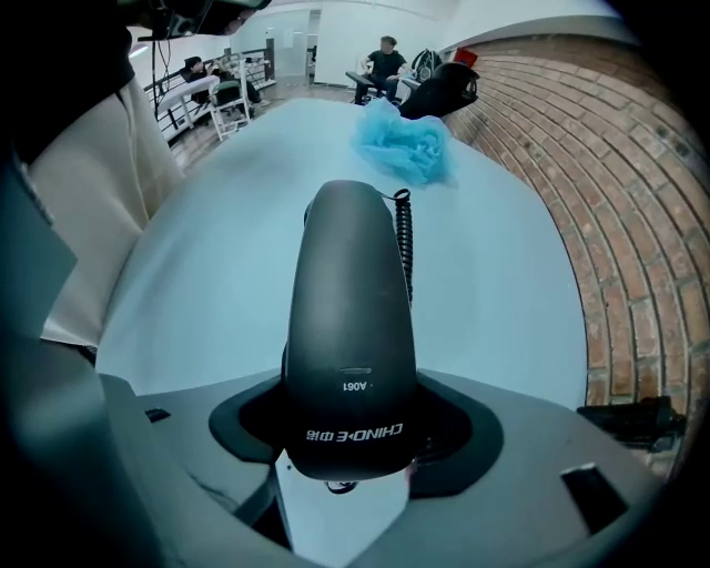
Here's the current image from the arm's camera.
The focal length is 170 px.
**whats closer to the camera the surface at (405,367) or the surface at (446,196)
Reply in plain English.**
It's the surface at (405,367).

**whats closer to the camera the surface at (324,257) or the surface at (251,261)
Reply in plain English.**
It's the surface at (324,257).

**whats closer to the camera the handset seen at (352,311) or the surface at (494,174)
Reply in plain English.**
It's the handset seen at (352,311).

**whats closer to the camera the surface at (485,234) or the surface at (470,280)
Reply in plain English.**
It's the surface at (470,280).

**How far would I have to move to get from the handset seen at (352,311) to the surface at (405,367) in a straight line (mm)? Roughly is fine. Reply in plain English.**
I get 41 mm.

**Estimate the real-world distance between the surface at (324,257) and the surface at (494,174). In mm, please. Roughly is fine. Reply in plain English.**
Looks like 446 mm.

